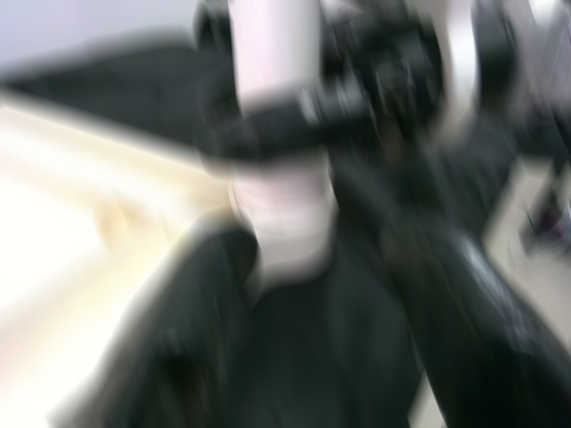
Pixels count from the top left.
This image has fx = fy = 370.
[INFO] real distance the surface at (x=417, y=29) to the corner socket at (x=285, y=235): 107 mm
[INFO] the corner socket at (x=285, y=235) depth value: 183 mm
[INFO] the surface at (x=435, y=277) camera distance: 69 mm
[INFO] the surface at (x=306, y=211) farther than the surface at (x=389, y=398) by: 30 mm
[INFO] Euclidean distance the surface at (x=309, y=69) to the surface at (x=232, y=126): 39 mm
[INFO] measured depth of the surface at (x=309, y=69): 140 mm
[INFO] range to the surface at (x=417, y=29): 128 mm
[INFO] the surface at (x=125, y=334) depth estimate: 60 mm
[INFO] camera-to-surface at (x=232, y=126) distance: 130 mm
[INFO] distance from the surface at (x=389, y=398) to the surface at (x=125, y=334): 131 mm
